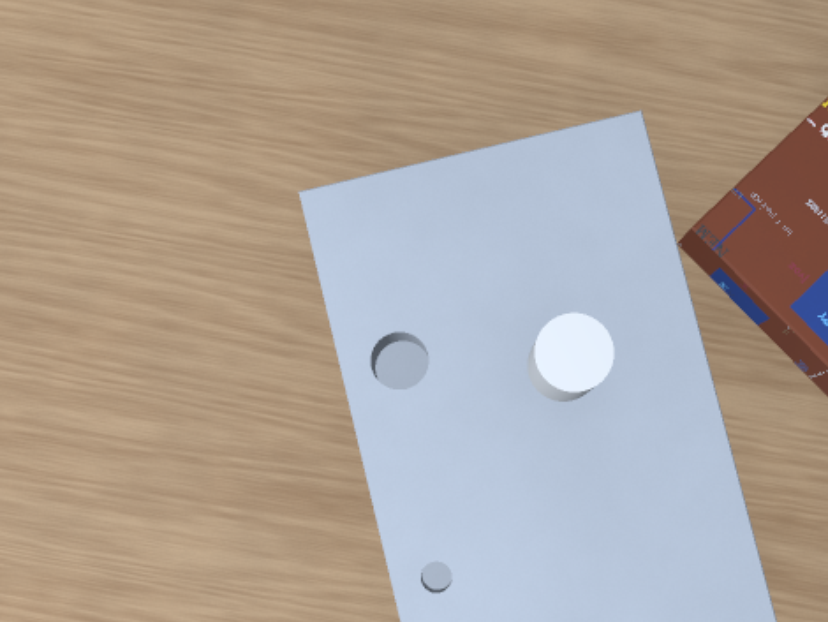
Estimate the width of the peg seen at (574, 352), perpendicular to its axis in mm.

22

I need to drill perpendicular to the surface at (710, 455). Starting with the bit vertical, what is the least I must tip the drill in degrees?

0

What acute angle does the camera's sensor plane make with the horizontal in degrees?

10

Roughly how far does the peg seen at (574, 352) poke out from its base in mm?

31

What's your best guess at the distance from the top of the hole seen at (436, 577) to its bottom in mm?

12

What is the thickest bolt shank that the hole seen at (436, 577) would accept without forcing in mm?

10

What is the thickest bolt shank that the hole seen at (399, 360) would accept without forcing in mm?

18

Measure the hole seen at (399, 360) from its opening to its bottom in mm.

19

